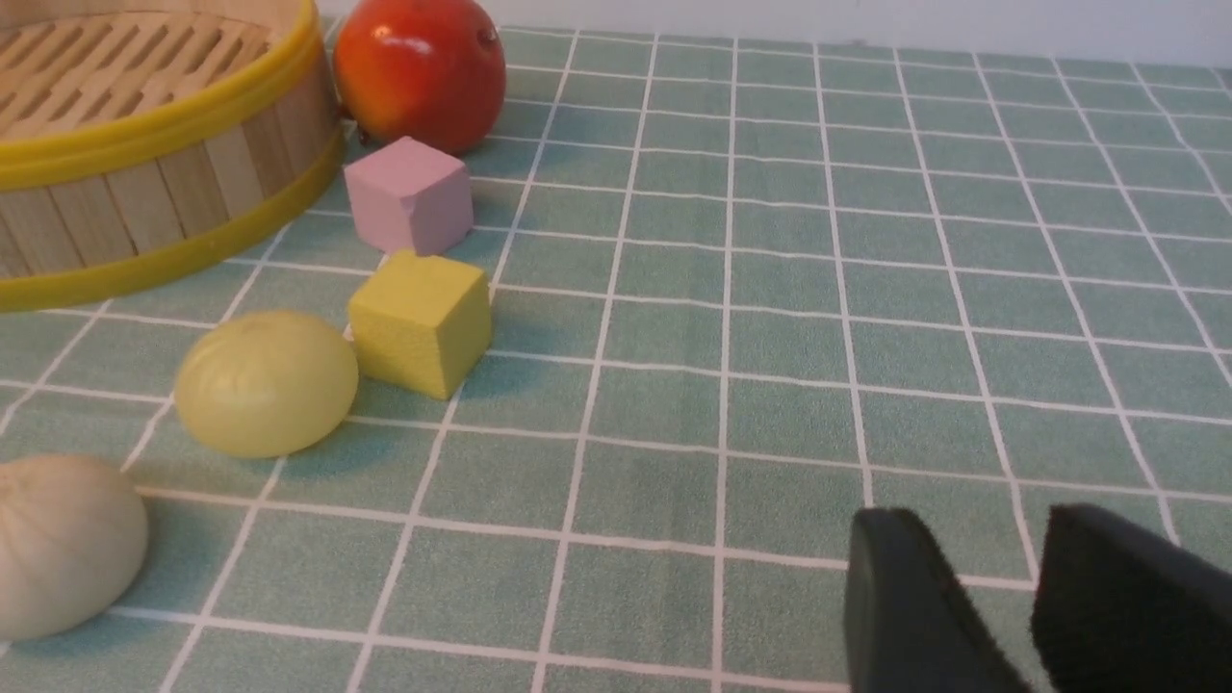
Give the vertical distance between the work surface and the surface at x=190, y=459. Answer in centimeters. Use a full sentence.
The surface at x=190, y=459 is 0.0 cm above the work surface.
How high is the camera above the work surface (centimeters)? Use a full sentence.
The camera is 22.7 cm above the work surface.
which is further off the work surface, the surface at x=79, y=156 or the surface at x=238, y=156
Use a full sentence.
The one that's higher is the surface at x=79, y=156.
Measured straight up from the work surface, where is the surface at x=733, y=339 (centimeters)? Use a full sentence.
Relative to the work surface, the height of the surface at x=733, y=339 is 0.0 cm.
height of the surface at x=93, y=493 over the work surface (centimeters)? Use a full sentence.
Relative to the work surface, the height of the surface at x=93, y=493 is 3.0 cm.
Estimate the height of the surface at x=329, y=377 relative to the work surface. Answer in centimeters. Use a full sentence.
Measured up from the work surface, the surface at x=329, y=377 is at 2.7 cm.
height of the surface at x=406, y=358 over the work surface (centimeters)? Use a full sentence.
Relative to the work surface, the height of the surface at x=406, y=358 is 1.7 cm.
